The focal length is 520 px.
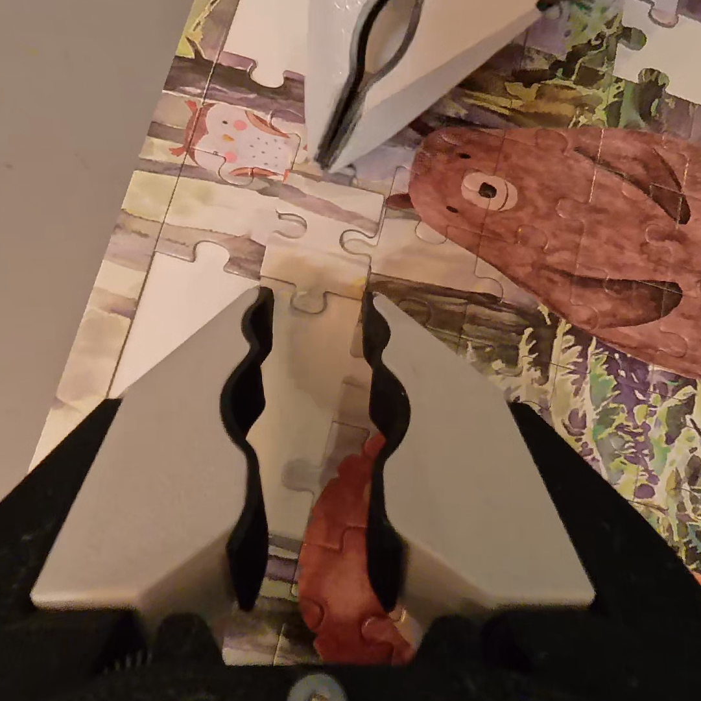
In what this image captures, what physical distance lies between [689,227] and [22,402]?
21.2 cm

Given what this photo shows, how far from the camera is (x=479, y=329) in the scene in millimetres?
161

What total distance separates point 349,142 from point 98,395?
0.322 feet

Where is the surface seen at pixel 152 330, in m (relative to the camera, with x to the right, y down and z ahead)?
(-0.057, -0.006, 0.146)

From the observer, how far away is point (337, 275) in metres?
0.157

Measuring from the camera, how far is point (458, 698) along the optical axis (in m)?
0.051

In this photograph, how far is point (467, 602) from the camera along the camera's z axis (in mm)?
66

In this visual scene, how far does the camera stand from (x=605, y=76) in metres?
0.183

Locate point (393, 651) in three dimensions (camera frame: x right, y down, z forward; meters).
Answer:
(0.011, 0.082, 0.143)

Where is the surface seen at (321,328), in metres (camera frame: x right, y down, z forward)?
(-0.009, -0.007, 0.154)

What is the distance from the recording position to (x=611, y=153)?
0.585 ft

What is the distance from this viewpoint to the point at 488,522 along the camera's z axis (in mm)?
74

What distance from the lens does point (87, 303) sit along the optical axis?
0.473 feet

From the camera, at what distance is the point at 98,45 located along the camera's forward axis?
0.512ft
